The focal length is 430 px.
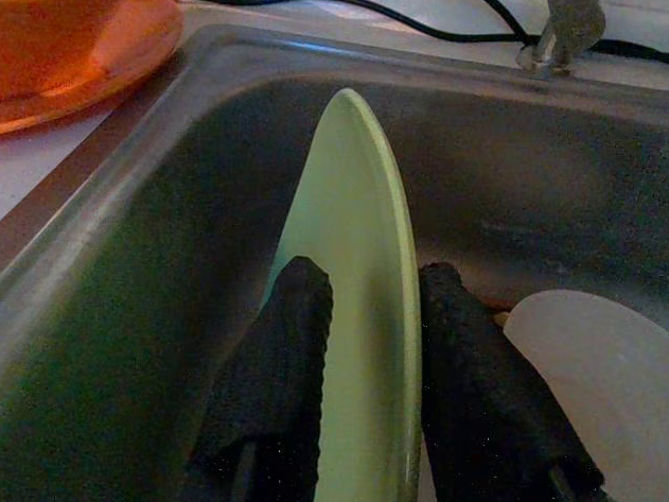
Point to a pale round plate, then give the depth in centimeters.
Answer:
[601,379], 32.6 centimeters

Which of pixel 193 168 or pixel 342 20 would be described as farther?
pixel 342 20

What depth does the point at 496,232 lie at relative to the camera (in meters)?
0.377

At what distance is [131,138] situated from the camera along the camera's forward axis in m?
0.208

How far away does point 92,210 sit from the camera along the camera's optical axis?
0.563ft

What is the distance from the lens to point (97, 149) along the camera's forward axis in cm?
19.7

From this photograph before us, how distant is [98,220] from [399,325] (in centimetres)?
14.3

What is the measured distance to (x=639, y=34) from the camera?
351 mm

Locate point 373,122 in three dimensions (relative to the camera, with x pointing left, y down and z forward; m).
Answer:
(-0.011, -0.035, 0.116)

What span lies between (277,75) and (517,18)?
20.8 cm

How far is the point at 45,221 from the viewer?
6.34 inches

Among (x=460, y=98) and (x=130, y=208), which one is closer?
(x=130, y=208)

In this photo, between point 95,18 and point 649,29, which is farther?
point 649,29

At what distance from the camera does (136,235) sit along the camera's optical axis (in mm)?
188

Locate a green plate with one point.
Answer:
(357, 240)

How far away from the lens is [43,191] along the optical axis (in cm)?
17.3

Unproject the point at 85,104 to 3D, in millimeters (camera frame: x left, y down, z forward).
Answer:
(120, -70, 202)

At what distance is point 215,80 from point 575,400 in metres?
0.343

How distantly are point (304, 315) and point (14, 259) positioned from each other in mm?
128
